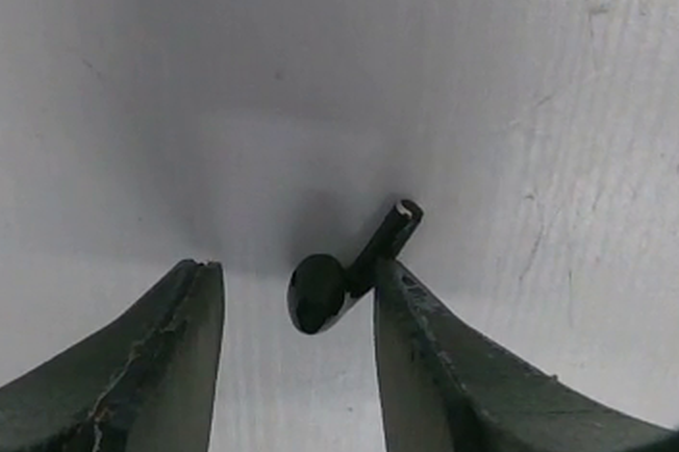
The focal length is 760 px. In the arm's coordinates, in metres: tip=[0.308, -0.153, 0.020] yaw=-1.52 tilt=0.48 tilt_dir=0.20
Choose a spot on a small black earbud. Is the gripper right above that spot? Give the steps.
Small black earbud: pixel (324, 287)
Going straight down, the gripper lands at: (295, 267)
Gap right in the image ~ 0.006 m
Gap up in the image ~ -0.002 m
Image right, in the arm's axes = (cos(yaw), sin(yaw)) = (cos(-1.52), sin(-1.52)) = (0.051, -0.999)
Image up, in the arm's axes = (-sin(yaw), cos(yaw)) = (0.999, 0.051)
Move = gap right * image right + gap up * image up = 0.006 * (0.051, -0.999) + (-0.002) * (0.999, 0.051) = (-0.002, -0.006) m
Goal = tip + move = (0.308, -0.153) + (-0.002, -0.006) = (0.306, -0.159) m
Length of the move = sqrt((-0.002)**2 + (-0.006)**2) = 0.006 m
Lined up (within 0.02 m)? 0.006 < 0.02, so yes
